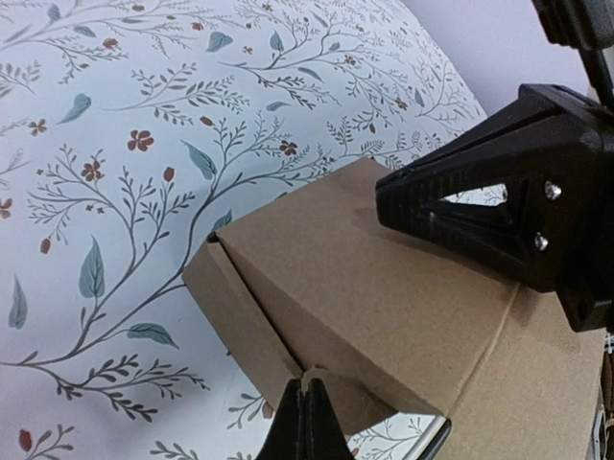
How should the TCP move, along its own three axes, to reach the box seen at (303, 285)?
0.1 cm to the left, 2.5 cm up, 2.6 cm forward
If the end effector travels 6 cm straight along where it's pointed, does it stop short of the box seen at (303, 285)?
nope
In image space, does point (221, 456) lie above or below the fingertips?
below
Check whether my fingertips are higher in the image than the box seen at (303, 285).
nope
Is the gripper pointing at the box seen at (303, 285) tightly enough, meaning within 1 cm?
nope
